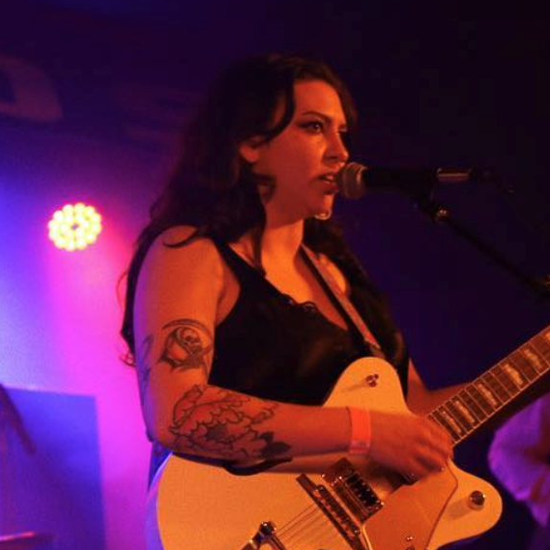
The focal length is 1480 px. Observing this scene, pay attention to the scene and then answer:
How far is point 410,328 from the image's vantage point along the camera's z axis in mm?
6974

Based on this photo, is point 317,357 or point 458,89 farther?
point 458,89

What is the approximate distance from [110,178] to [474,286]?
6.10ft

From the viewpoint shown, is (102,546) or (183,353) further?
(102,546)

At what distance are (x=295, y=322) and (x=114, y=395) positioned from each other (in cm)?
470

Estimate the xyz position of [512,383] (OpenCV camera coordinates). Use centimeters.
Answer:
(51, 23, 320)

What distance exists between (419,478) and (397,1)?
367 cm

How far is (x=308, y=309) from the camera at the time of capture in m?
2.98

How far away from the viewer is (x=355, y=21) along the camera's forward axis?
6438mm

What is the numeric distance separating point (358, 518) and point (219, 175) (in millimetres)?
769

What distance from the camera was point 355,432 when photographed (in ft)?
9.11

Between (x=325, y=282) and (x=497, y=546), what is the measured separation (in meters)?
4.17

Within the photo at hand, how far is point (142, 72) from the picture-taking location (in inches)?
275

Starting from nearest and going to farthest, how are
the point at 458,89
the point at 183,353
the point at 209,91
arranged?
1. the point at 183,353
2. the point at 209,91
3. the point at 458,89

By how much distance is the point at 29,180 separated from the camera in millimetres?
7078

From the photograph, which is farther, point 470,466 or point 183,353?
point 470,466

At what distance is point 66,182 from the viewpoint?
720 cm

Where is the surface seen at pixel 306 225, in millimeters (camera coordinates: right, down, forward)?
(72, -111, 3359)

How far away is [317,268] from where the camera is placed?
10.5 ft

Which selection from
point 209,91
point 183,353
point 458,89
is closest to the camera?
point 183,353

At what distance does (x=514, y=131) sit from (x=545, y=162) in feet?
0.62

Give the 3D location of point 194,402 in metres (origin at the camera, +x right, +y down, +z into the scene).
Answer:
(-0.15, 0.23, 2.69)

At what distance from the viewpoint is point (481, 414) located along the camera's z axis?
3.15m
